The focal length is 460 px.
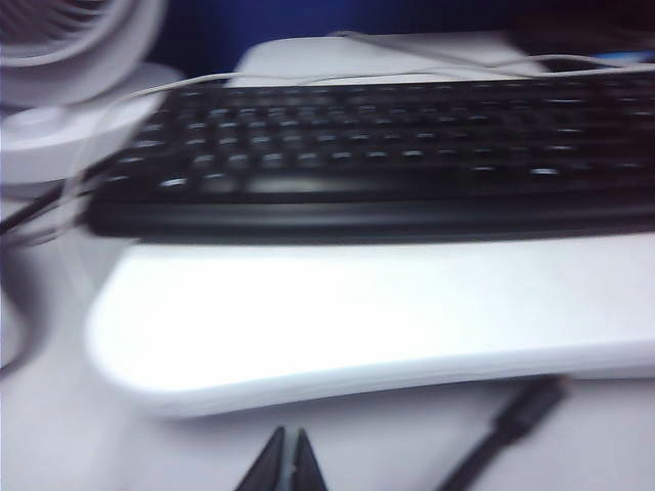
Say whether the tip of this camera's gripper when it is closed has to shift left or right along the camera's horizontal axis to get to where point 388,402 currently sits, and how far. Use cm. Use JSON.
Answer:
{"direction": "right", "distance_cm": 3.2}

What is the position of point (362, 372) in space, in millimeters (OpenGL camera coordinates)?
(10, -45, -167)

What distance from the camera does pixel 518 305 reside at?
0.19 m

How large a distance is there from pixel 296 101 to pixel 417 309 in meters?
0.16

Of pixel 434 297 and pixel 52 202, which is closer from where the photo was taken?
pixel 434 297

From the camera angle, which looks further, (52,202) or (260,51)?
(260,51)

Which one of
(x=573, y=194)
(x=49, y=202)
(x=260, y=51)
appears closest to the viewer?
(x=573, y=194)

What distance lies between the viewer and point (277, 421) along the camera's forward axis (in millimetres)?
203

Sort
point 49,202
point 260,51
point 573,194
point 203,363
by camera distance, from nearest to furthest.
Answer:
1. point 203,363
2. point 573,194
3. point 49,202
4. point 260,51

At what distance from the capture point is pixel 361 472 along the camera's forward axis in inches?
7.29

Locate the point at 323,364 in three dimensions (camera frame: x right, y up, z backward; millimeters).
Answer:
(-4, -43, -168)

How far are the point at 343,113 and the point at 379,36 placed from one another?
29.0 centimetres

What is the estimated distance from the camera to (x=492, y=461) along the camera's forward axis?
0.609 ft

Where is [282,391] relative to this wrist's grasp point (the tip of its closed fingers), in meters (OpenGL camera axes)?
(-0.010, -0.014, -0.072)

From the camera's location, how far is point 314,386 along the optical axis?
16.7 centimetres

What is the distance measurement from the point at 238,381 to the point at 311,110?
0.557 ft

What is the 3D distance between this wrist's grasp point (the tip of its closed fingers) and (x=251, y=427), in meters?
0.12

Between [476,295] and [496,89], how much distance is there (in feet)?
0.54

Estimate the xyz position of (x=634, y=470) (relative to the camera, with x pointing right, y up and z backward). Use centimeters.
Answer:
(11.6, -8.7, -18.1)

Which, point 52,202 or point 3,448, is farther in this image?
point 52,202

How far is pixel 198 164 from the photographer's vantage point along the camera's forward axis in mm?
240

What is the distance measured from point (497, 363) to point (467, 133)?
0.13 metres

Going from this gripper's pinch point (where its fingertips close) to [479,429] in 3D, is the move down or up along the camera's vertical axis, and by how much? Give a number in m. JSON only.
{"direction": "down", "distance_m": 0.039}

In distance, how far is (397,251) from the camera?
0.702 ft

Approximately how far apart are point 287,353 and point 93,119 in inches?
11.86

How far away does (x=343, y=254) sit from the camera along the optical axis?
0.701 ft

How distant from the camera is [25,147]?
1.119ft
